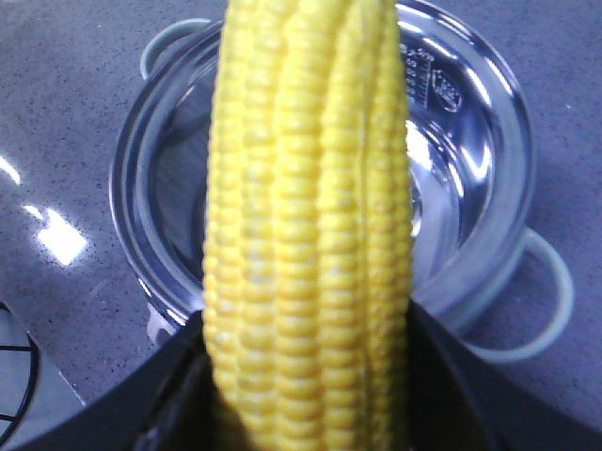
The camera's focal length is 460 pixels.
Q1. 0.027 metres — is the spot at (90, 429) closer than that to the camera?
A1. No.

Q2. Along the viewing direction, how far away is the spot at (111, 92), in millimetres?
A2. About 492 millimetres.

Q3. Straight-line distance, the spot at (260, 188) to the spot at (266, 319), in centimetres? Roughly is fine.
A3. About 2 centimetres.

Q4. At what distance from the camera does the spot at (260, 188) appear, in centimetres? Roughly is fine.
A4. About 8 centimetres.

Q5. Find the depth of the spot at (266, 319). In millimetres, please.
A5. About 80 millimetres.

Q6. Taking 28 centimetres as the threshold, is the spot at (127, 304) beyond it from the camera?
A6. Yes.

